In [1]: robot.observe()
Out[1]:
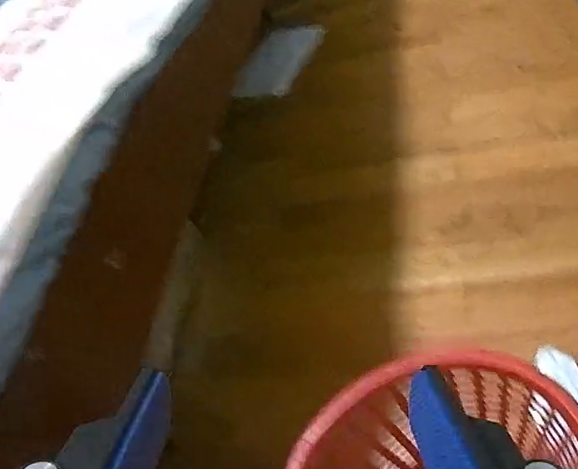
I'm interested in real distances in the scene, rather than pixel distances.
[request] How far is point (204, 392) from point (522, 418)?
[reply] 53.9 centimetres.
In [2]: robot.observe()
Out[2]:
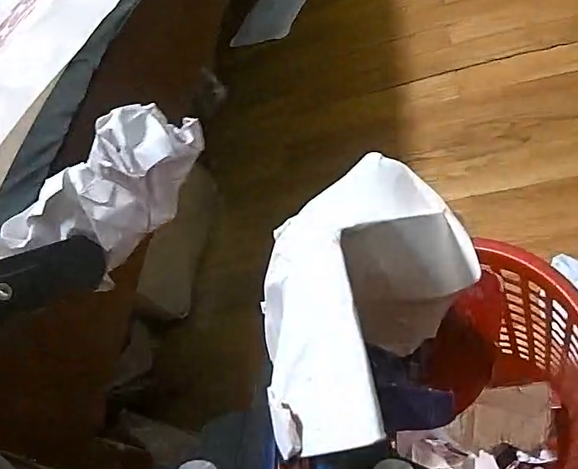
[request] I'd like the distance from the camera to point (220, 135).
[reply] 111.5 centimetres.
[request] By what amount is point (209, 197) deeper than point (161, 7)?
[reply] 40.9 centimetres.
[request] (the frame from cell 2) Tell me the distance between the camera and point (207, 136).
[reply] 113.8 centimetres.
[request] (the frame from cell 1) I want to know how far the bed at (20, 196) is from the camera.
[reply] 38.1 centimetres.
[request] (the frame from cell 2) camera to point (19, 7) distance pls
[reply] 94.9 centimetres.
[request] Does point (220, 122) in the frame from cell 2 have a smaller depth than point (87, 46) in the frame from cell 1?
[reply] No.
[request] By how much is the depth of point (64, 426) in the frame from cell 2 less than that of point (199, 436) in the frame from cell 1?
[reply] 36.2 centimetres.
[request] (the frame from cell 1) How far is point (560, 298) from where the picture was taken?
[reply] 65.2 centimetres.
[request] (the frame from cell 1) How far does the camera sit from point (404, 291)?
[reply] 77.2 centimetres.
